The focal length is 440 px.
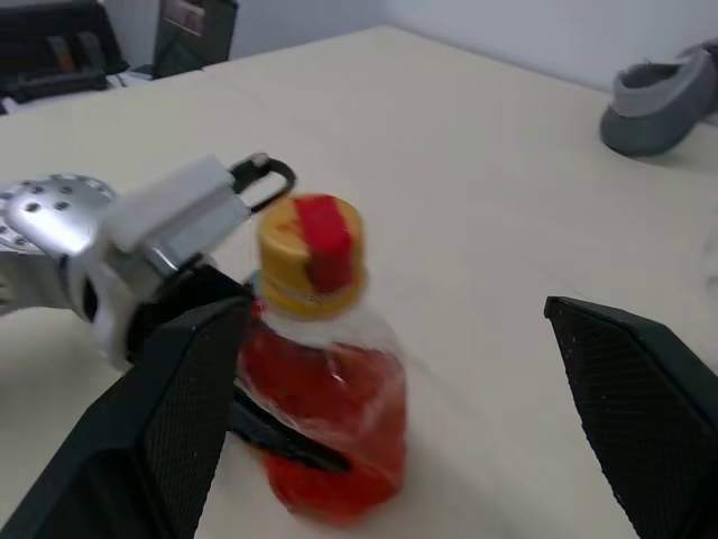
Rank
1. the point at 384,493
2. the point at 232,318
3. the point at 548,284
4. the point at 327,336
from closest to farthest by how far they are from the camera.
1. the point at 232,318
2. the point at 327,336
3. the point at 384,493
4. the point at 548,284

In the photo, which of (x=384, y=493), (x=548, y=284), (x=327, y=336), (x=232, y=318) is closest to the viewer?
(x=232, y=318)

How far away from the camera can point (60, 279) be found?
198mm

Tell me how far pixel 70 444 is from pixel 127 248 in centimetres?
8.9

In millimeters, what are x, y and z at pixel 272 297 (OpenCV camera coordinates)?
(-22, 8, 121)

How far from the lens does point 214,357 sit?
8.2 centimetres

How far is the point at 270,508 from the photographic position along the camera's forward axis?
212 mm

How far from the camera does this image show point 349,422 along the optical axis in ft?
0.46

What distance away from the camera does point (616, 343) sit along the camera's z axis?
0.251 ft

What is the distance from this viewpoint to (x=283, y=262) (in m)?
0.11

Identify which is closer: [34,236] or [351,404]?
[351,404]

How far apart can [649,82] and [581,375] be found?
0.50 meters

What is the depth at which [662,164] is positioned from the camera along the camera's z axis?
1.514 ft

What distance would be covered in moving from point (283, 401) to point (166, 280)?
0.06 meters

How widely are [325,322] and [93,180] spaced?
0.17 meters

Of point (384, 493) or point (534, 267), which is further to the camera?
point (534, 267)

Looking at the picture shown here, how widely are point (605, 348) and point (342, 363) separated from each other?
7.3cm

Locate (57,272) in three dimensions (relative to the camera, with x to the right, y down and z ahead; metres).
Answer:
(-0.131, 0.002, 0.195)

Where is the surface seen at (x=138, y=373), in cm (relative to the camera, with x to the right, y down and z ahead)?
(-3.2, 1.6, 6.6)

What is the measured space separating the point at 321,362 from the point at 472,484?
142mm

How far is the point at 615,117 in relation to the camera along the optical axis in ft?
1.51

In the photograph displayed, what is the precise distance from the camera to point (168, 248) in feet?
0.46

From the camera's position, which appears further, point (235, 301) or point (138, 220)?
point (138, 220)
